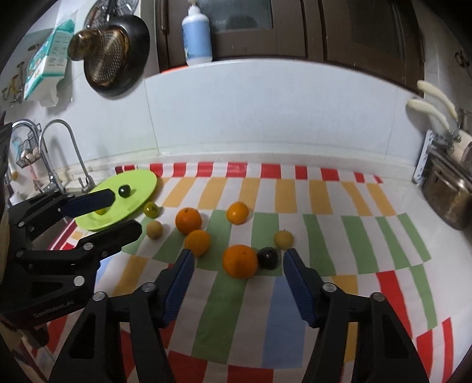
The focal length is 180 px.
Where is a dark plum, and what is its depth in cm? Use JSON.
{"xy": [268, 257], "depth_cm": 20.0}
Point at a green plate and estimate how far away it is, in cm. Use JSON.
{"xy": [139, 182], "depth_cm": 38.4}
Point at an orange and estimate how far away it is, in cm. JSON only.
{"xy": [240, 260], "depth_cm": 18.7}
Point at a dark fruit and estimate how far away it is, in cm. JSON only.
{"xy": [124, 191], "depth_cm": 33.6}
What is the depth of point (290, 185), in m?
0.349
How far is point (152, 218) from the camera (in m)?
0.294
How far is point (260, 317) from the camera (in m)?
0.160
